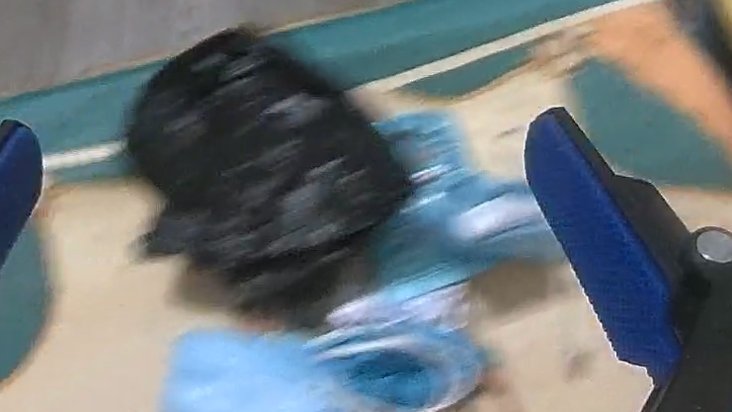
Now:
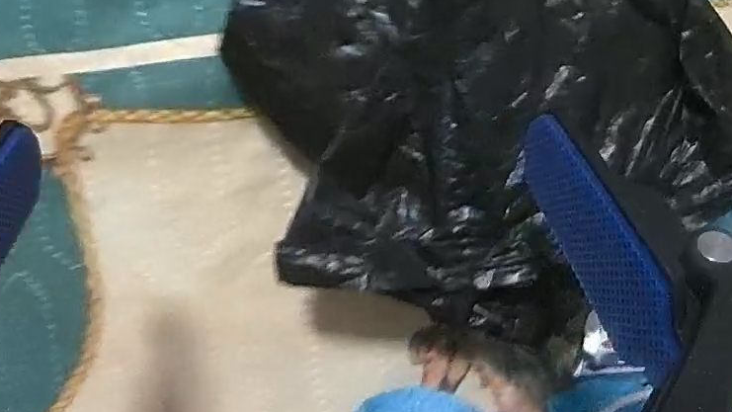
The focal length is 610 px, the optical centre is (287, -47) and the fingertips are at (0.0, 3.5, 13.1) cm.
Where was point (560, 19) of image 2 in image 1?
[280, 118]
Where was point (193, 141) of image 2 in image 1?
[113, 198]
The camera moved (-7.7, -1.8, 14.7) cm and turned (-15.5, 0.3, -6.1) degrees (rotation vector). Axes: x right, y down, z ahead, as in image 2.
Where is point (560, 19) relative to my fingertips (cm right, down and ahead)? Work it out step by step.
In image 1: (280, 118)
Lens distortion: large, but it mostly cancels out here
Corrected for the turn = (280, 118) rotated by (15.5, -0.3, 6.1) degrees = (269, -52)
Parallax in x = 269 − 560 = -291 px
Pixels from centre = 269 − 287 = -18 px
Depth = (focal length × move right − pixels from centre × move ahead) ÷ parallax = (610 × (-7.7) − (-18) × 14.7) ÷ (-291) = (-4697 − (-264.6)) ÷ (-291) = -4432.4 ÷ (-291) = 15.2 cm
Right of the camera ≈ 7.4 cm
Down from the camera ≈ 1.8 cm
Offset = (right, down, depth) − fingertips = (7.4, 1.8, 15.2) − (0.0, 3.5, 13.1) = (7.4, -1.7, 2.1) cm
Between the fingers? no
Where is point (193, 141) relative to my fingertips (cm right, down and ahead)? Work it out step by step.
In image 1: (113, 198)
Lens distortion: too large to triangulate
Depth ≈ 17.4 cm
Right of the camera ≈ -2.8 cm
Down from the camera ≈ 5.6 cm
Offset = (right, down, depth) − fingertips = (-2.8, 5.6, 17.4) − (0.0, 3.5, 13.1) = (-2.8, 2.1, 4.3) cm
Between the fingers? no
